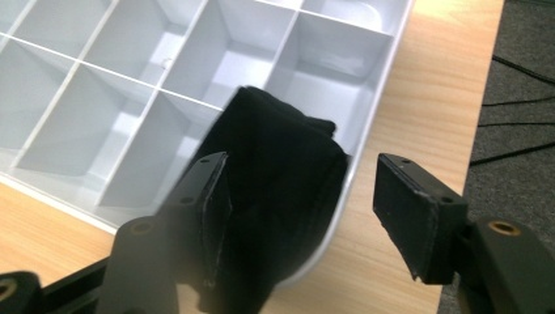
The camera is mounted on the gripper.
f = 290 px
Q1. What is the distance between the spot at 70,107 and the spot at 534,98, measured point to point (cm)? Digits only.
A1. 119.9

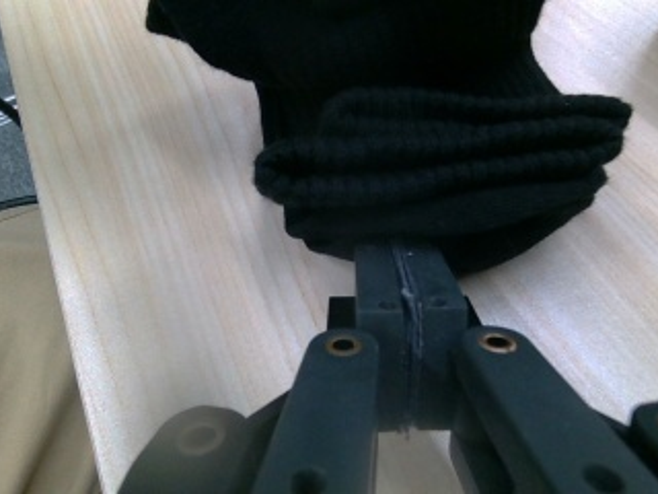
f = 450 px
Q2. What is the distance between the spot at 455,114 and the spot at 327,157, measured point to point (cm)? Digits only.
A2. 2.8

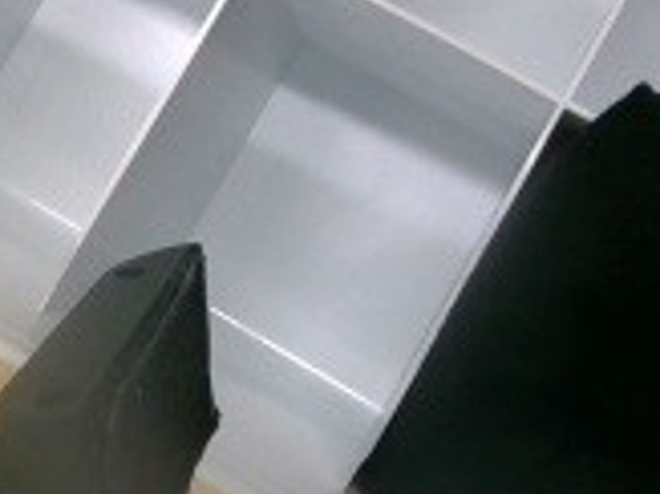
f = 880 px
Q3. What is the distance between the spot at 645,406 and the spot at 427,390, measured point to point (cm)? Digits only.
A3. 3.9

